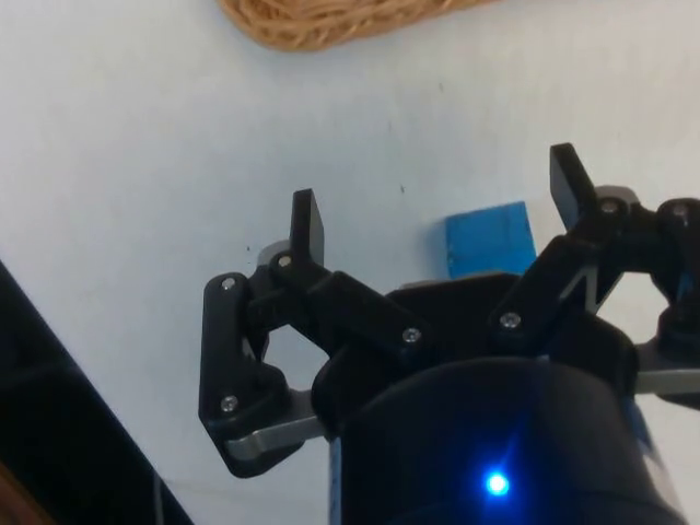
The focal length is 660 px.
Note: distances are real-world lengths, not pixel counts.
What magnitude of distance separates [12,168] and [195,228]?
0.385 ft

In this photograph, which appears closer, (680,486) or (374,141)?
(374,141)

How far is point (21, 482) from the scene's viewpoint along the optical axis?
2.476 feet

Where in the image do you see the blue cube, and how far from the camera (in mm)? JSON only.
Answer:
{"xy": [487, 240], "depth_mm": 382}

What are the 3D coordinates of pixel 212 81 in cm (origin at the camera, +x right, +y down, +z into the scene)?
(-7.8, -10.8, 37.5)

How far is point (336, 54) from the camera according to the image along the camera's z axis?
1.180 ft

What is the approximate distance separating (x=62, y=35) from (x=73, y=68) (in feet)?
0.060

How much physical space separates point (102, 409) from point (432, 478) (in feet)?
1.757

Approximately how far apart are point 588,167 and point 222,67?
0.216 m

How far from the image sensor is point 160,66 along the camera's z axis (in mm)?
373

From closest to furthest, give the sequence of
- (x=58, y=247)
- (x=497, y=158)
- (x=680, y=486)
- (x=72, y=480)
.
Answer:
(x=497, y=158), (x=58, y=247), (x=680, y=486), (x=72, y=480)

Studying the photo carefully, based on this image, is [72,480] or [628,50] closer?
[628,50]

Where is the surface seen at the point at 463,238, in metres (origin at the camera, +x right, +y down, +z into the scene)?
(0.065, -0.021, 0.389)

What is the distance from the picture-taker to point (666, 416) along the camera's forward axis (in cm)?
50.5

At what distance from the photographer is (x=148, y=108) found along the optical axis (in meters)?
0.389

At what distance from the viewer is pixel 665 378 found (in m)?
0.147

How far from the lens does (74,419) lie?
682 millimetres

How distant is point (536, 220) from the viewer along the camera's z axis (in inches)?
16.21
